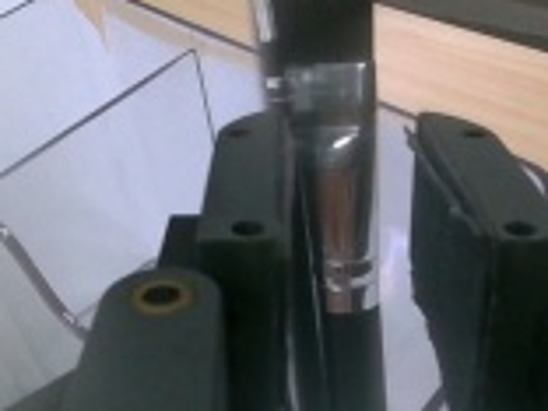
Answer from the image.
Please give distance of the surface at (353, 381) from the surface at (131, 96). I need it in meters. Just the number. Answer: 0.072
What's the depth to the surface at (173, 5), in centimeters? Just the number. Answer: 41.1
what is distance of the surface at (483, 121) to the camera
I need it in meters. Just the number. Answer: 0.313
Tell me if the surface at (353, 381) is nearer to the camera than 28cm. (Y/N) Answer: Y.
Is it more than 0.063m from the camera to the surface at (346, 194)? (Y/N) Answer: Y.
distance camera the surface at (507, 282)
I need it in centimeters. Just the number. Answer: 7.6
